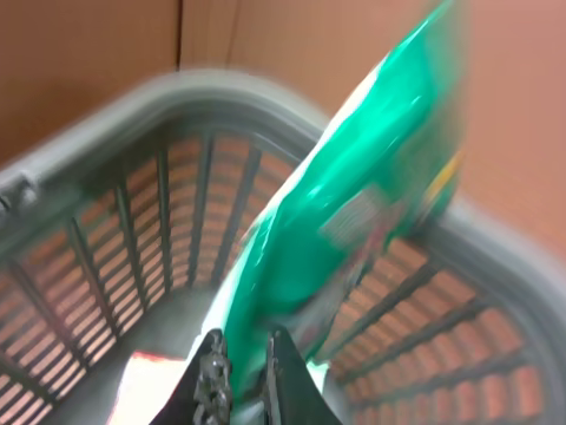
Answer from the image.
Operator: Tell me how far into the scene the grey slatted plastic basket @ (97, 155) sits, measured from the camera. Answer in a sentence.
Robot: Looking through the camera, the grey slatted plastic basket @ (97, 155) is about 17.4 cm away.
Operator: Which sits closer to the camera, point (106, 131) or point (107, 281), in this frame? Answer in a sentence.
Robot: Of point (106, 131) and point (107, 281), the lower depth value goes to point (106, 131).
Operator: How far back is point (74, 315) relative to point (565, 355), as seen by the camera? Answer in a sentence.
Robot: Along the viewing axis, point (74, 315) lies beyond point (565, 355) by 5.8 cm.
Operator: What is the distance between the camera and point (44, 18)? Answer in a sentence.
Robot: The picture puts point (44, 18) at a depth of 32.5 cm.
